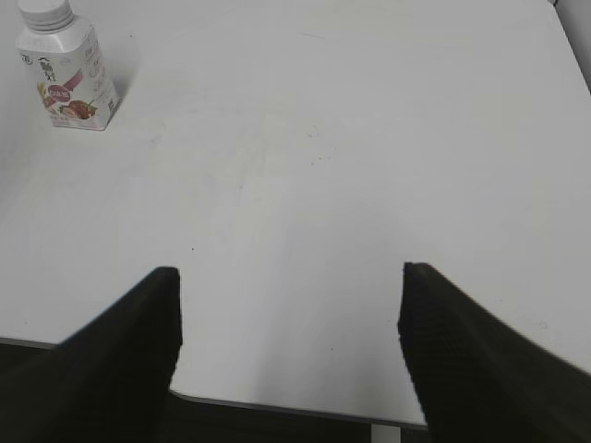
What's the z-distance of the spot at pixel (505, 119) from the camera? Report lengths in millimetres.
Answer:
~452 millimetres
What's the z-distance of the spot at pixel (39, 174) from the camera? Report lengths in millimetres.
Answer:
~390 millimetres
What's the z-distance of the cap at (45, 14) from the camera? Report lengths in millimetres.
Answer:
~328 millimetres
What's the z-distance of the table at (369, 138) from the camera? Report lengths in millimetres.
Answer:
~430 millimetres
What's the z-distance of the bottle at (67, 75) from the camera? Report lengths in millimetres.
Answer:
~360 millimetres
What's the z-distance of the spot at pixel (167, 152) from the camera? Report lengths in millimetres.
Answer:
~410 millimetres
